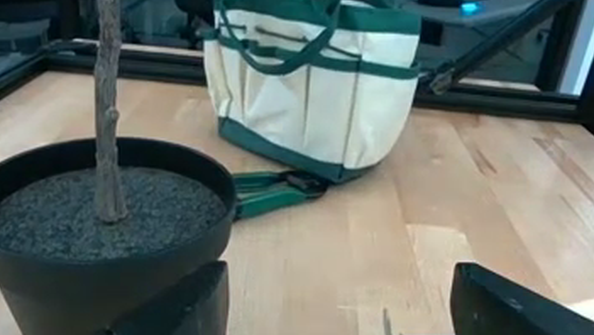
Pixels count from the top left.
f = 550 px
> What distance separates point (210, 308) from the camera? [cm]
8.8
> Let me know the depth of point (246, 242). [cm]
41.3
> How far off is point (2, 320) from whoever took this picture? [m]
0.310
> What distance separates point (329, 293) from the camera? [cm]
36.7
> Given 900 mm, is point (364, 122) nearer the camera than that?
Yes.
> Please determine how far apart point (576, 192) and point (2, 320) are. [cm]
51.5
